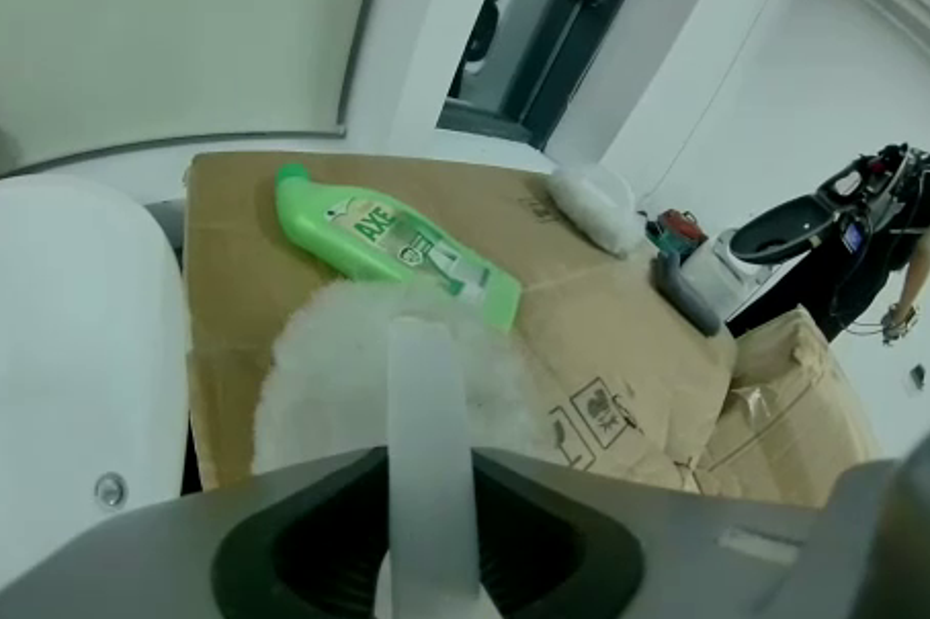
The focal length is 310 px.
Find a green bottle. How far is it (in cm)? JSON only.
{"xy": [394, 249], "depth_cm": 23.1}
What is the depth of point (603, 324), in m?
0.310
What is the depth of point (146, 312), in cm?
19.0
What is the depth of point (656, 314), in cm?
36.9
